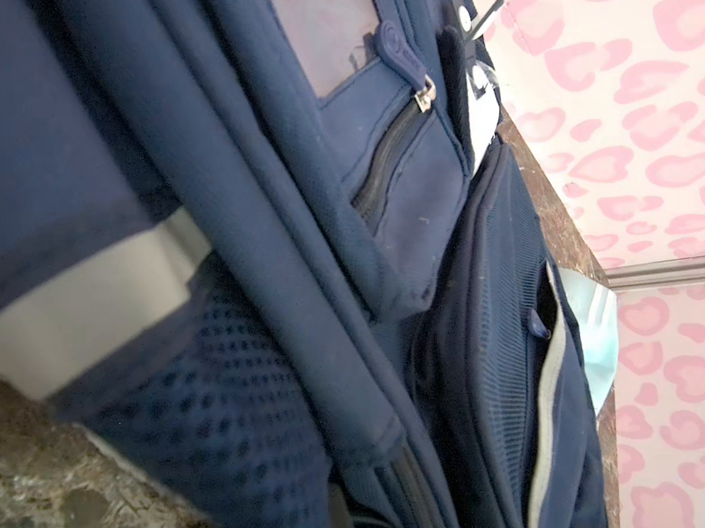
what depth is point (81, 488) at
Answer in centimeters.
13.1 cm
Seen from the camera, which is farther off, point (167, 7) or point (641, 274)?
point (641, 274)
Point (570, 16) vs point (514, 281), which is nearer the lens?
point (514, 281)
